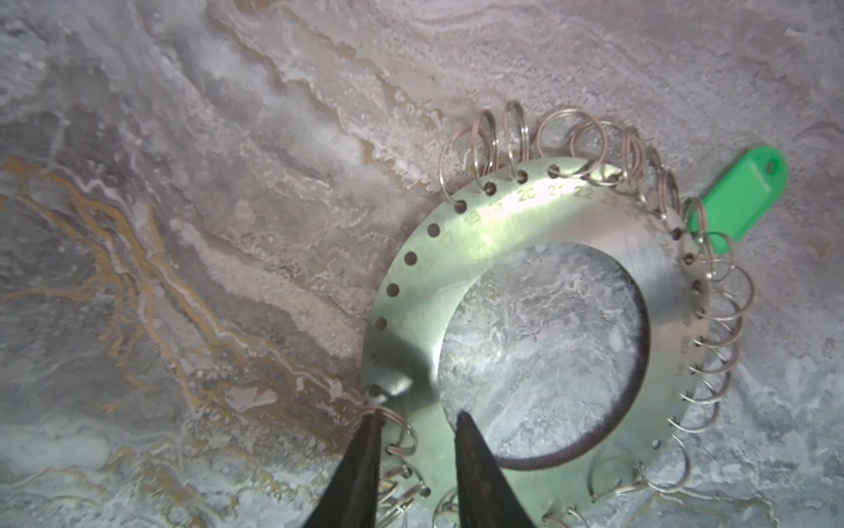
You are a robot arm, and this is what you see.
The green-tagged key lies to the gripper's right.
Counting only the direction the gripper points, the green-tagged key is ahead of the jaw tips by 5.6 cm.
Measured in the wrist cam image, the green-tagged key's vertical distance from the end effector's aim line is 5.9 cm up.
